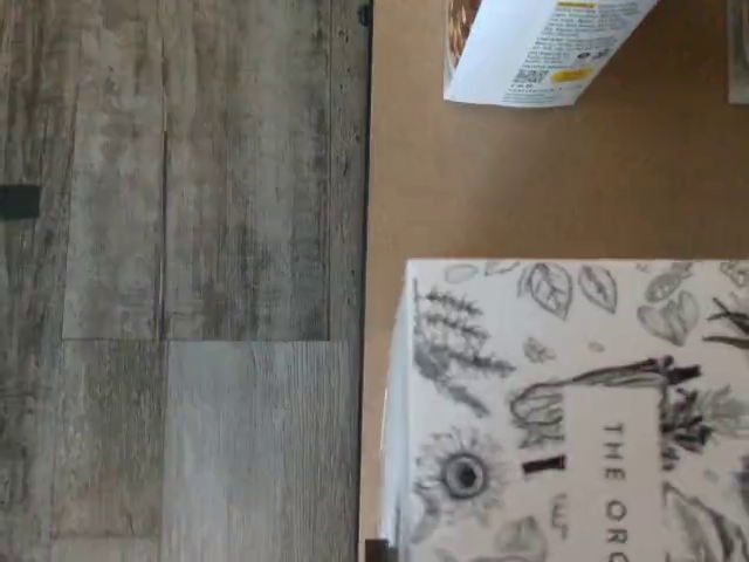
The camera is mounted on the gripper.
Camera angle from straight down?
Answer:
8°
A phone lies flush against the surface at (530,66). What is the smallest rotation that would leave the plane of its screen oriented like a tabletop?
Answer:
90°
